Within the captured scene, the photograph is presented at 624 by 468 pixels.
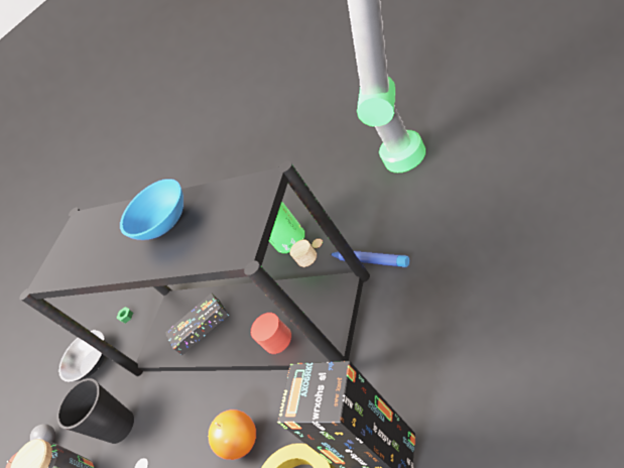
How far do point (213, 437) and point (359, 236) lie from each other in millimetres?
391

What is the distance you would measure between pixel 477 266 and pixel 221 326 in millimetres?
428

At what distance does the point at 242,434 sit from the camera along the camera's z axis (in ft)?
2.515

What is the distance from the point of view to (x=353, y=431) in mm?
556

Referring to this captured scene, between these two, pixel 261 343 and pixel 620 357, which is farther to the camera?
pixel 261 343

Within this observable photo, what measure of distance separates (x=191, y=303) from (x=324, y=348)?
0.368 metres

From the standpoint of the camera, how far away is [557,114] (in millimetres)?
917

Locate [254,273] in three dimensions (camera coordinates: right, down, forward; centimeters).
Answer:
(-6.4, 4.4, 63.1)

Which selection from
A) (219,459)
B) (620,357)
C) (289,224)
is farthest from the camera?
(289,224)

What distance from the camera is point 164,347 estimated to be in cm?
99.0

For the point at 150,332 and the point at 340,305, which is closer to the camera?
the point at 340,305

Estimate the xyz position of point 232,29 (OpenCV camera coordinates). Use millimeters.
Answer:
(-246, -631, 1763)

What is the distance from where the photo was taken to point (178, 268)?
69.9 centimetres

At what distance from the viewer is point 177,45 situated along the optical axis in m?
1.895

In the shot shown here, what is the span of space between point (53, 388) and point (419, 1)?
1152 millimetres

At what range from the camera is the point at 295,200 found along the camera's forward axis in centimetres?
109.7

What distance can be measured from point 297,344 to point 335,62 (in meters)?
0.760

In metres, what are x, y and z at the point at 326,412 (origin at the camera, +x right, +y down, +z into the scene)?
(0.014, 0.172, 0.549)

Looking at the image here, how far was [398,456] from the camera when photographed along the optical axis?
645mm

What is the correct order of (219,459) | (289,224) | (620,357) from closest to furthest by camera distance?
1. (620,357)
2. (219,459)
3. (289,224)

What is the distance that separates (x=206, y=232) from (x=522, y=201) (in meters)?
0.465

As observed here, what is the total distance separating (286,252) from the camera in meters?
1.017
